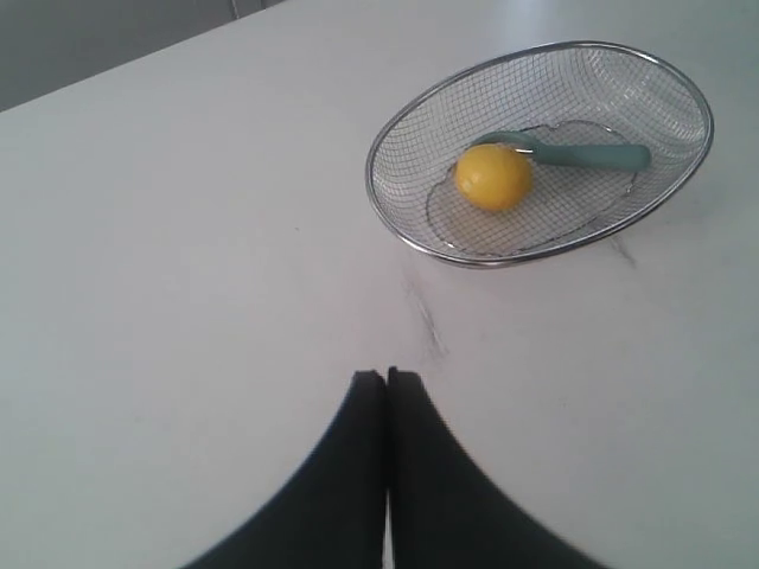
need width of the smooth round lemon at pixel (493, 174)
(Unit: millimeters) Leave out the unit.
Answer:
62
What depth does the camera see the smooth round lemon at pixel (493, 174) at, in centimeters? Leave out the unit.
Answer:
47.9
